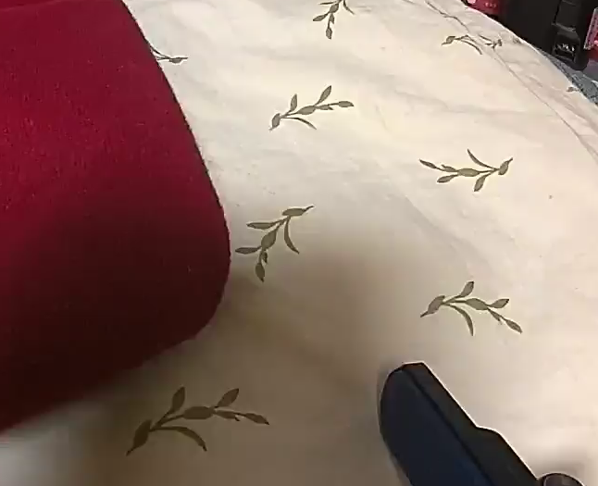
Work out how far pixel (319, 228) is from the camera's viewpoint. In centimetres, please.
13.6
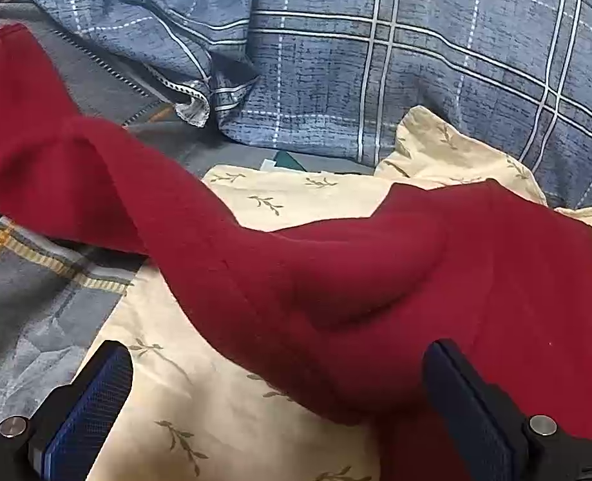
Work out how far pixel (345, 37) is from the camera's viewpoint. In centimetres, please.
28.0
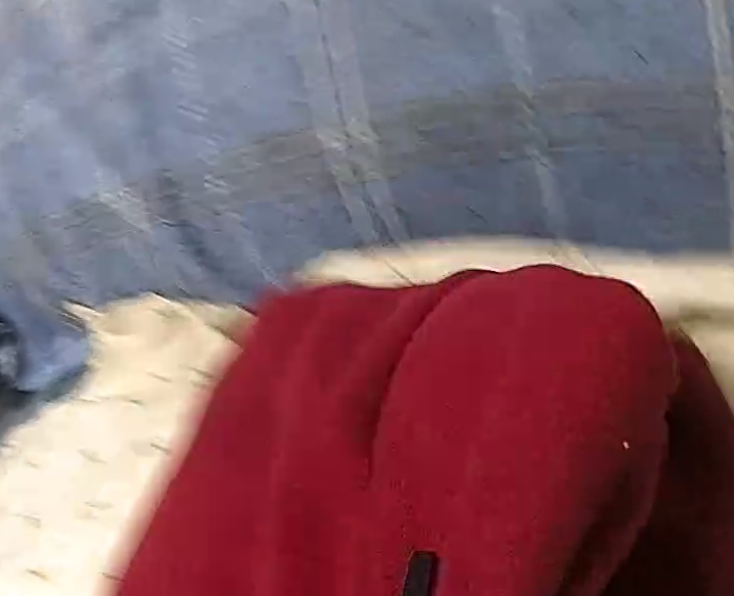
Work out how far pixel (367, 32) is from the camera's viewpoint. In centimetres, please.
23.7
